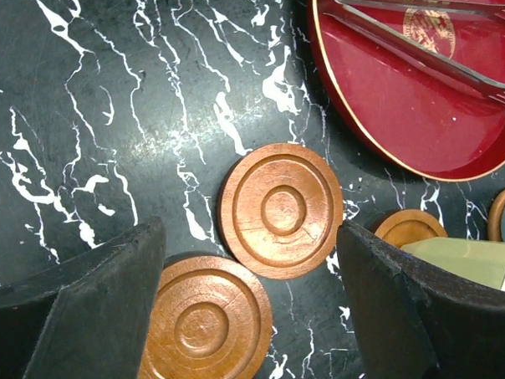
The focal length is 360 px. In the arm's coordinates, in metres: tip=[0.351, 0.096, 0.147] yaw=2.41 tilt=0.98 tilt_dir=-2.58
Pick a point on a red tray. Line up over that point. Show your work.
Red tray: at (450, 134)
Where the gripper would land: (183, 212)
Gap right in the picture ≈ 0.271 m
Gap up in the picture ≈ 0.078 m
Picture right, in the arm's axes = (cos(yaw), sin(yaw)) = (cos(2.41), sin(2.41)) = (-0.744, 0.668)
Picture up, in the arm's axes = (-sin(yaw), cos(yaw)) = (-0.668, -0.744)
Move = gap right · picture right + gap up · picture up = 0.271 · (-0.744, 0.668) + 0.078 · (-0.668, -0.744) = (-0.254, 0.123) m
Target = tip + move = (0.351, 0.096) + (-0.254, 0.123) = (0.097, 0.219) m
Distance to move = √((-0.254)² + 0.123²) = 0.282 m
Lined up already (within 0.02 m)? 0.282 ≥ 0.02, so no
